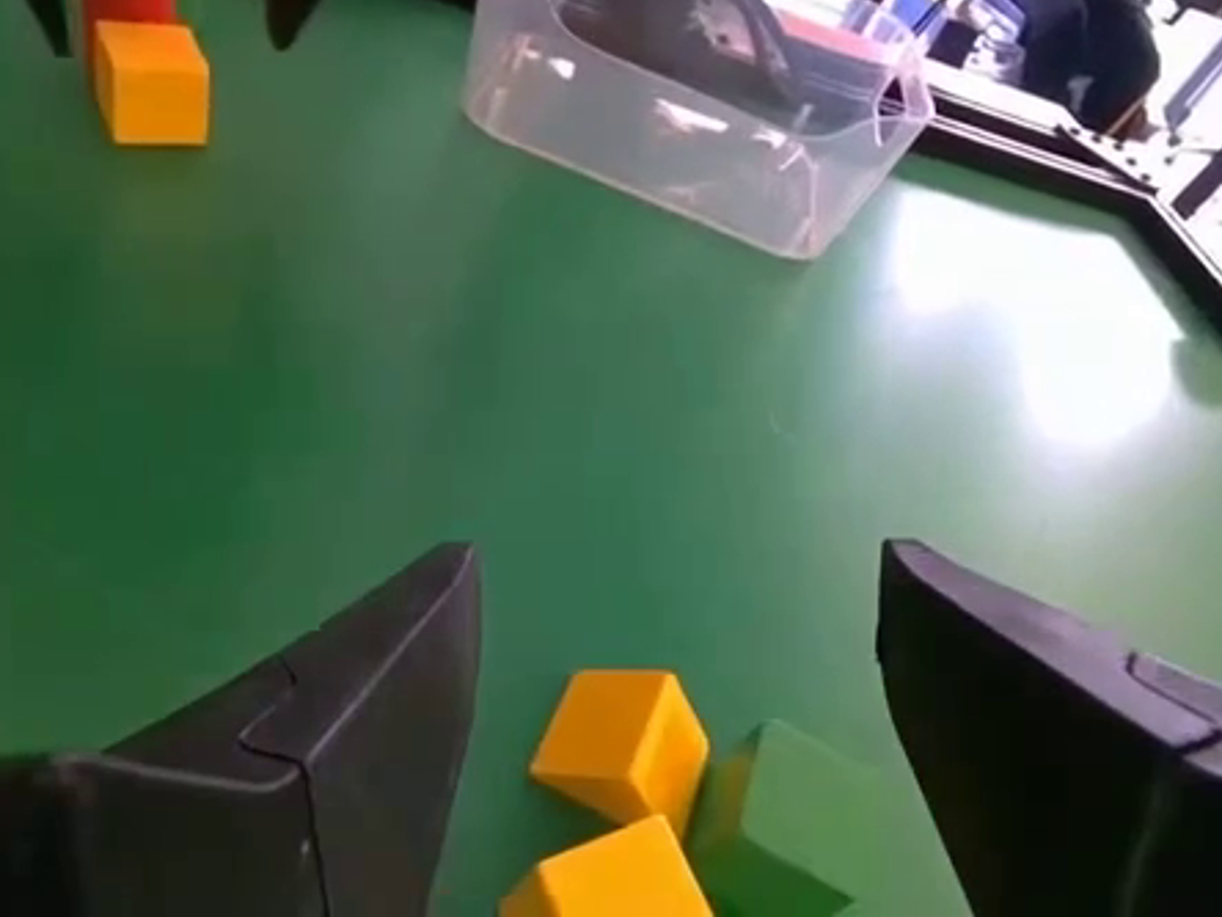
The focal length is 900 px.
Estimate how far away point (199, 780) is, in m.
0.046
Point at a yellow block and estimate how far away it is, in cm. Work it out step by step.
Position in the image: (623, 750)
Edges: (552, 719), (702, 765)
Size in pixels = √((702 − 552)² + (765 − 719)²) = 157 px
True size ≈ 3.7 cm
Depth = focal length × true size ÷ size in pixels = 900 × 3.7 ÷ 157 = 21.2 cm
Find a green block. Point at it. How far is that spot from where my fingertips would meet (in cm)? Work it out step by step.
Where the fingertips would meet: pixel (686, 577), depth ≈ 10.9 cm
Green block: pixel (788, 835), depth ≈ 18.2 cm
Ahead = object depth − fingertip depth = 18.2 − 10.9 = 7.3 cm
Right of the fingertips ≈ 2.8 cm
Down from the fingertips ≈ 6.5 cm
Straight-line distance = √(ahead² + right² + down²) = √(7.3² + 2.8² + 6.5²) = 10.2 cm
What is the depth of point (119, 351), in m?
0.248
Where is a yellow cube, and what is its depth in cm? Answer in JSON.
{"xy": [623, 877], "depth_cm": 16.6}
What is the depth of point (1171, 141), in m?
3.298
